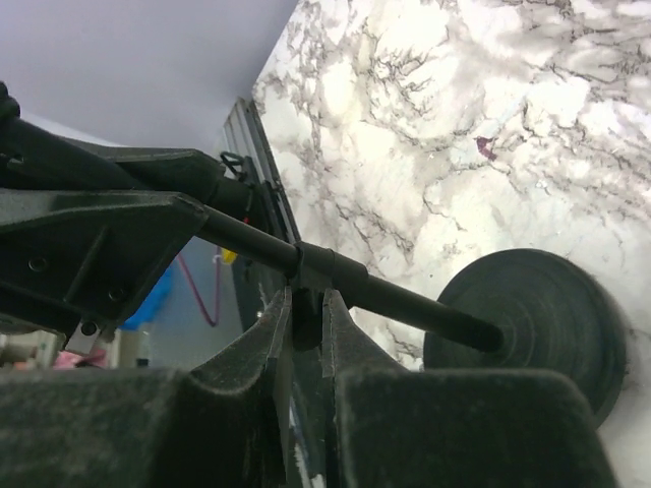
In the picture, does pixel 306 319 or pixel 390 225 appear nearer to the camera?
pixel 306 319

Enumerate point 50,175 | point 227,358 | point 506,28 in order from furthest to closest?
point 506,28
point 50,175
point 227,358

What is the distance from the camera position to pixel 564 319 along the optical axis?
19.0 centimetres

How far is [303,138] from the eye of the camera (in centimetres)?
52.3

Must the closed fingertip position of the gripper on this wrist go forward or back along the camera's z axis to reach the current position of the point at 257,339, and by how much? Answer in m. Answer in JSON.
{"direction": "back", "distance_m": 0.052}

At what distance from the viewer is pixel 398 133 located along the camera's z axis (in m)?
0.371

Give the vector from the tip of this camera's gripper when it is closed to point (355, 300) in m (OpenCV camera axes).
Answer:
(0.017, 0.003, 0.020)

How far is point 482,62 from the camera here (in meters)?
0.309

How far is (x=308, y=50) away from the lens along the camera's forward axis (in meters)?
0.574

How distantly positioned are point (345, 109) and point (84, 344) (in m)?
0.371

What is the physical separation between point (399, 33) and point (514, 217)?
25.5cm

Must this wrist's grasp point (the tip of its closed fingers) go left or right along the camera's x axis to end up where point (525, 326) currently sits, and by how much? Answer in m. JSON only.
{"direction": "right", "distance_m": 0.107}

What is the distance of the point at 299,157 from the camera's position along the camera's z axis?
51.8 cm

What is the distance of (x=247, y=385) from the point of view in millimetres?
64

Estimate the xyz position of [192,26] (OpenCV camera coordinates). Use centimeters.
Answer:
(-22.9, -37.2, 66.6)

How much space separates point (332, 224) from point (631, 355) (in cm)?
28.3

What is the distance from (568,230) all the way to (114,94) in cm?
75.8

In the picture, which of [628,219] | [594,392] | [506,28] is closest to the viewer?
[594,392]

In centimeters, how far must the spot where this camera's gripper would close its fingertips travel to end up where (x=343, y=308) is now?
2.8

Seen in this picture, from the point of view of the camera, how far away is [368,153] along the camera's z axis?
1.315 ft

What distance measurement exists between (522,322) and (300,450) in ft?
0.853

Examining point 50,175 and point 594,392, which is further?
point 594,392

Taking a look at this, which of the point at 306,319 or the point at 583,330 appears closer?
the point at 306,319

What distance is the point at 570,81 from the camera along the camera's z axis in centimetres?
24.8

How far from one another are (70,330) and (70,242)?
4.7cm

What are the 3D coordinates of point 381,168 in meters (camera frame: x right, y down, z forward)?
(0.050, -0.075, 0.378)

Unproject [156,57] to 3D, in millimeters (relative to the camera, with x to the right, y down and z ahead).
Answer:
(-299, -329, 685)
